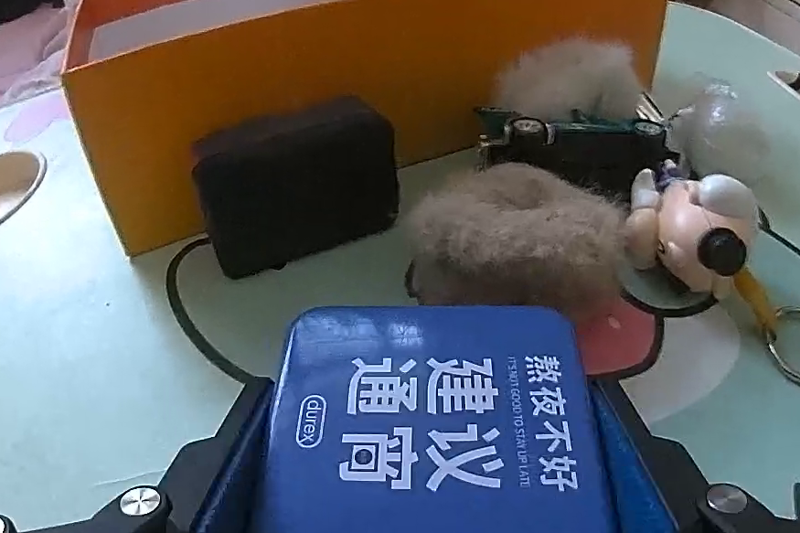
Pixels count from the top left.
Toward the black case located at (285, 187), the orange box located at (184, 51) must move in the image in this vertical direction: down.
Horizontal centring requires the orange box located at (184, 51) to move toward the right.
